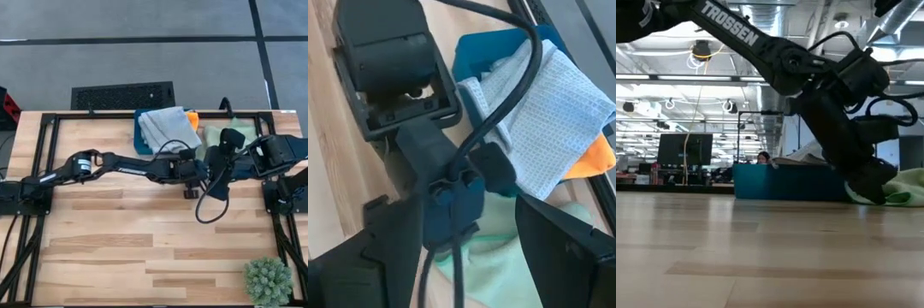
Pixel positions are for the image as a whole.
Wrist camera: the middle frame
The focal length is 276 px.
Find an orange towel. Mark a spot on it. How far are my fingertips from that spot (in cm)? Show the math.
Where the fingertips would meet: pixel (472, 203), depth ≈ 10.9 cm
Orange towel: pixel (594, 158), depth ≈ 38.4 cm
Forward = object depth - fingertip depth = 38.4 - 10.9 = 27.5 cm
Right of the fingertips ≈ 19.8 cm
Down from the fingertips ≈ -1.5 cm
Straight-line distance = √(forward² + right² + down²) = √(27.5² + 19.8² + (-1.5)²) = 33.9 cm
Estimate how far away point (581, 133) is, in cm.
38.1
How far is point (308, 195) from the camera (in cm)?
35.7
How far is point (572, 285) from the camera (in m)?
0.067
